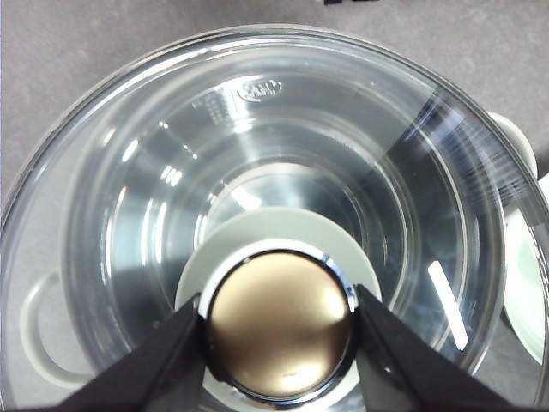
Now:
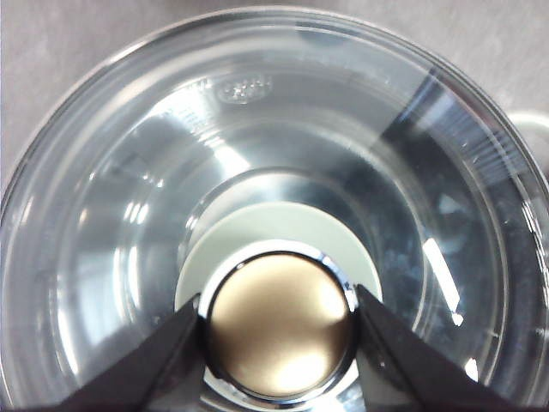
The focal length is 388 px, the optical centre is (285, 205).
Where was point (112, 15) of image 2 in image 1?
[145, 25]
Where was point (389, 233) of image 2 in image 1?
[375, 213]
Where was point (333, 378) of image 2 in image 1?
moved
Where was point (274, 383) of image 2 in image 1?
moved
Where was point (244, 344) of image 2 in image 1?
moved
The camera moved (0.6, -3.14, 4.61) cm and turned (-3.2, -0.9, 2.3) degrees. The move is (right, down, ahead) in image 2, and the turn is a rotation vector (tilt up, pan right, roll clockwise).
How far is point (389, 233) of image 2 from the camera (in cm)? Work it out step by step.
Match in image 1: (375, 213)
Lens distortion: small
Corrected for the turn = (375, 213) rotated by (3.2, 0.9, -2.3) degrees = (381, 188)
Shift in y = 188 − 233 = -45 px
Pixels from centre = 188 − 205 = -17 px
Depth = (focal length × move down − pixels from centre × move ahead) / shift = (388 × (-3.14) − (-17) × 4.61) / (-45) = (-1218.32 − (-78.37)) / (-45) = -1139.95 / (-45) = 25.3 cm
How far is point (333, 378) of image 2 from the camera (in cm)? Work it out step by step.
Match in image 1: it moved, so can't triangulate
Depth by eye ≈ 9.9 cm
